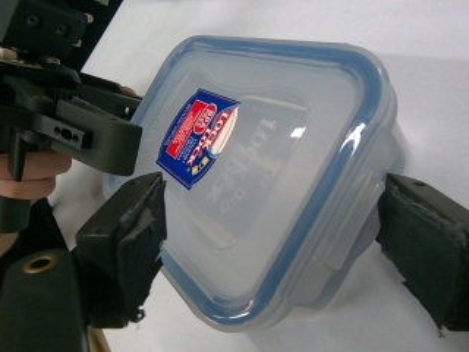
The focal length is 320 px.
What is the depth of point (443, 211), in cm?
6.7
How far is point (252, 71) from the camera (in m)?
0.115
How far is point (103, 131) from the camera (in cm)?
12.9
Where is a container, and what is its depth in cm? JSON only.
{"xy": [264, 115], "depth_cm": 10.3}
